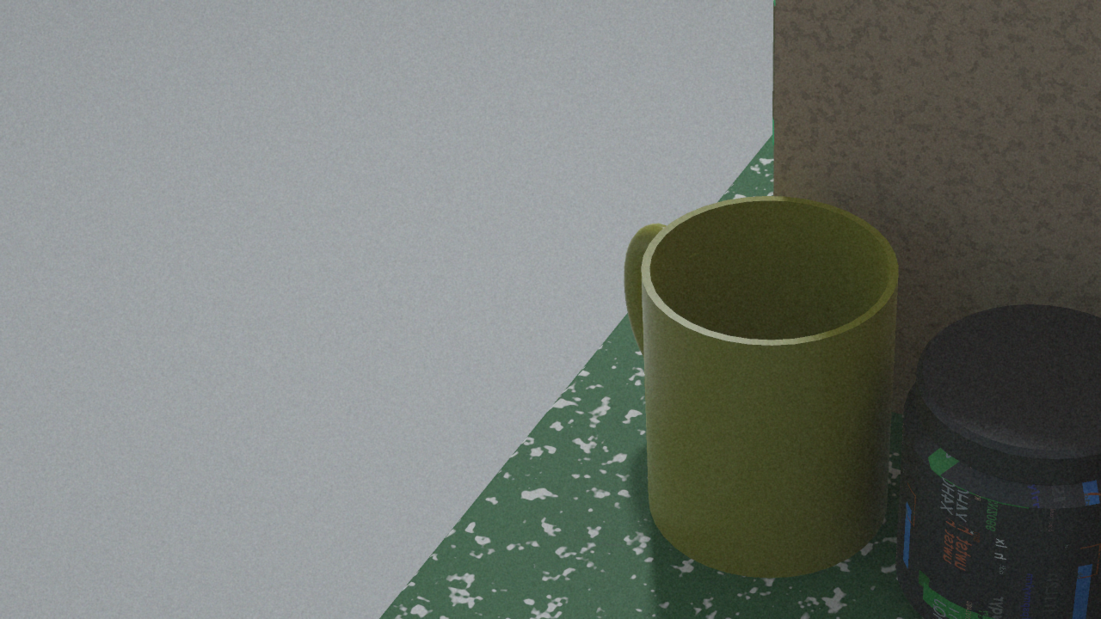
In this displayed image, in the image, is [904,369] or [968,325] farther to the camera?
[904,369]

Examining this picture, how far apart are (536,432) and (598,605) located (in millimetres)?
102

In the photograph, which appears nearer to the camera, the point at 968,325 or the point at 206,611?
the point at 968,325

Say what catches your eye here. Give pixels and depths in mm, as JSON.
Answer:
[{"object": "mug", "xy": [765, 411], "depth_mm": 788}]

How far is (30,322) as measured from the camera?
221.7 centimetres

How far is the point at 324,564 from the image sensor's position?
192.1 cm

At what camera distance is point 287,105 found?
99.13 inches

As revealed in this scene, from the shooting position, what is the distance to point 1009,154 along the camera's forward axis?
81.6 cm

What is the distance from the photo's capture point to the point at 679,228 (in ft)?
2.73

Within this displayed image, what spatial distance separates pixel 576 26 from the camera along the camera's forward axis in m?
2.63

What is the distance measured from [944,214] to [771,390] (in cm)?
11.1

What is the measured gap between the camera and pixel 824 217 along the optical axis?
836 millimetres

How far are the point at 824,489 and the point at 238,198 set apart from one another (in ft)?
5.34

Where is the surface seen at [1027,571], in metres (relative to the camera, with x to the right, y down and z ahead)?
(0.158, 0.087, 0.764)

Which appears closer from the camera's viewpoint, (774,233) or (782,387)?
(782,387)

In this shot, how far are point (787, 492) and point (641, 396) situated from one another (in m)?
0.12

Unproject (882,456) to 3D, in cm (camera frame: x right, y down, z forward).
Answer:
(11.9, 5.3, 83.0)

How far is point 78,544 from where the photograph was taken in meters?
1.96
